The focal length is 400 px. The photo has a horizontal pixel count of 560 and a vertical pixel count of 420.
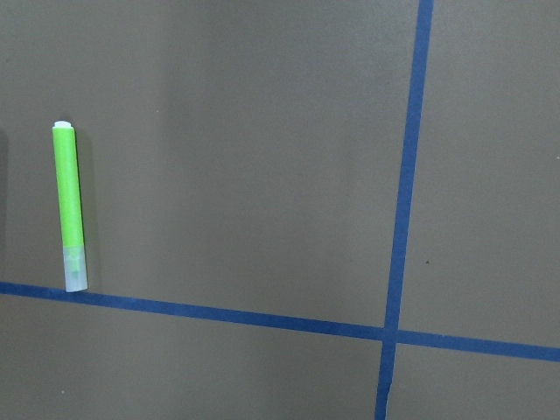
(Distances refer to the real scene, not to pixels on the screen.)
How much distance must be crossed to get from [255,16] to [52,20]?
167 mm

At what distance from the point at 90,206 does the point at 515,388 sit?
35.1cm

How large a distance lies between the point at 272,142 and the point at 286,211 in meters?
0.053

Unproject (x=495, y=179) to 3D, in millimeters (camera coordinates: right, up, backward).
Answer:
(154, 21, -288)

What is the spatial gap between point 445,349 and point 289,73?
0.235m

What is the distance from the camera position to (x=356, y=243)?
301 mm

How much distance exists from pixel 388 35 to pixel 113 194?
242 mm

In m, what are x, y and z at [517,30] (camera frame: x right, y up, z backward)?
(0.167, 0.125, -0.282)

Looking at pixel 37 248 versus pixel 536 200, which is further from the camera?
pixel 37 248

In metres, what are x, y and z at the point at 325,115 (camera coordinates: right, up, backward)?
(0.034, 0.069, -0.300)

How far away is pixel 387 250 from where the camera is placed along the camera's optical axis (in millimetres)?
299

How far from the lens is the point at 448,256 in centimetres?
29.4

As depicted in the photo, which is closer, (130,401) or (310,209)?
(310,209)

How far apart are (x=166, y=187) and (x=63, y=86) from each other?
119 millimetres

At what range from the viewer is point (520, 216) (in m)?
0.287

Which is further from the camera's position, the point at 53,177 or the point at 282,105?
the point at 53,177

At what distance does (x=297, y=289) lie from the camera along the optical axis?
30.8 cm

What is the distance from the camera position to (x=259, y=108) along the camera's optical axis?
0.306 m

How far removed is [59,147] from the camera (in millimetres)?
313

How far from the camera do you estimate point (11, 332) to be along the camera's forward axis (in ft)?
1.110

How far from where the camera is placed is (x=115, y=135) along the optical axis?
320 millimetres
